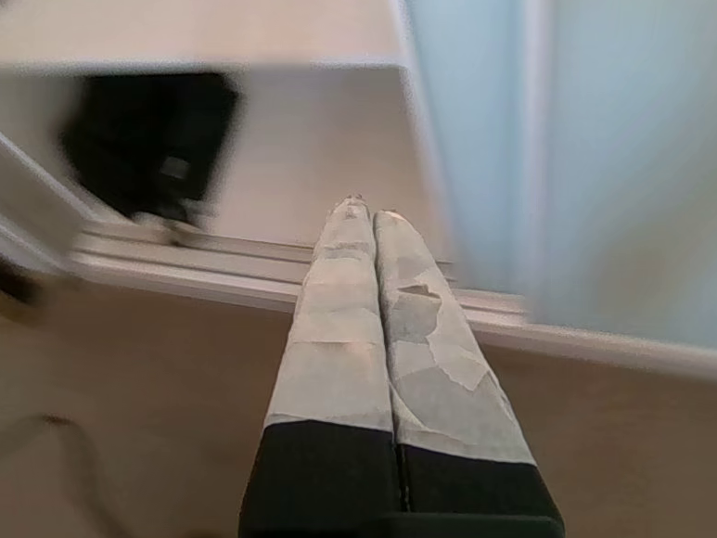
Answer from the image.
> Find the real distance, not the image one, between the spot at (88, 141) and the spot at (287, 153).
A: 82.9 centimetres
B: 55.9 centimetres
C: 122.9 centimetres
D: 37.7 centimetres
D
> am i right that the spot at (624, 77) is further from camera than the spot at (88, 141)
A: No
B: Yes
A
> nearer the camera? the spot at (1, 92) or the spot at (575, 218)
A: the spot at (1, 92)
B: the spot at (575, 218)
B
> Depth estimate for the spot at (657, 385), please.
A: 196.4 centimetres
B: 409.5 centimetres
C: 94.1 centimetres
C
